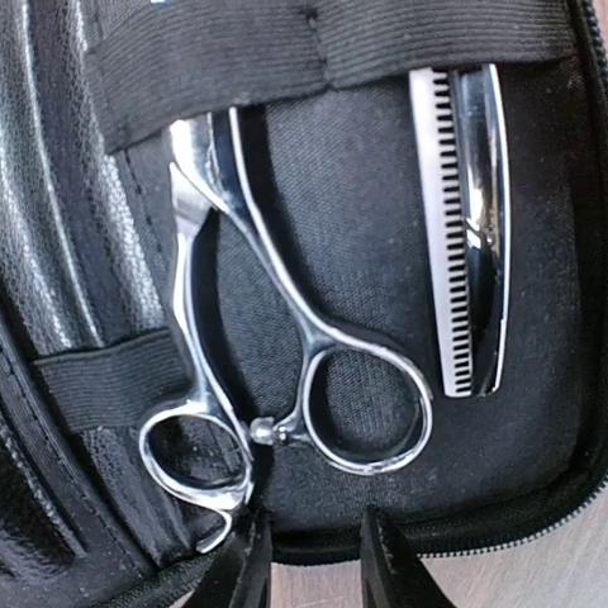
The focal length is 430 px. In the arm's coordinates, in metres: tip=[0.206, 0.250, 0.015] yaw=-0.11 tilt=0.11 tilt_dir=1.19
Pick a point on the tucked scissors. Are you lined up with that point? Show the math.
Tucked scissors: pixel (208, 170)
Going straight down, the gripper lands at: (315, 531)
Error right in the image ≈ -0.014 m
Error up in the image ≈ 0.081 m
Image right, in the arm's axes = (cos(yaw), sin(yaw)) = (cos(-0.11), sin(-0.11)) = (0.994, -0.110)
Image up, in the arm's axes = (-sin(yaw), cos(yaw)) = (0.110, 0.994)
Move = error right × image right + error up × image up = -0.014 × (0.994, -0.110) + 0.081 × (0.110, 0.994) = (-0.005, 0.082) m
New position = tip + move = (0.206, 0.250) + (-0.005, 0.082) = (0.201, 0.332) m
Distance to move = √((-0.005)² + 0.082²) = 0.082 m
Lined up (within 0.02 m)? 0.082 ≥ 0.02, so no
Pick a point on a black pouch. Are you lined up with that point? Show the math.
Black pouch: pixel (37, 107)
Going straight down, the gripper lands at: (315, 531)
Error right in the image ≈ -0.044 m
Error up in the image ≈ 0.095 m
Image right, in the arm's axes = (cos(yaw), sin(yaw)) = (cos(-0.11), sin(-0.11)) = (0.994, -0.110)
Image up, in the arm's axes = (-sin(yaw), cos(yaw)) = (0.110, 0.994)
Move = error right × image right + error up × image up = -0.044 × (0.994, -0.110) + 0.095 × (0.110, 0.994) = (-0.033, 0.099) m
New position = tip + move = (0.206, 0.250) + (-0.033, 0.099) = (0.173, 0.349) m
Distance to move = √((-0.033)² + 0.099²) = 0.104 m
Lined up (within 0.02 m)? 0.104 ≥ 0.02, so no
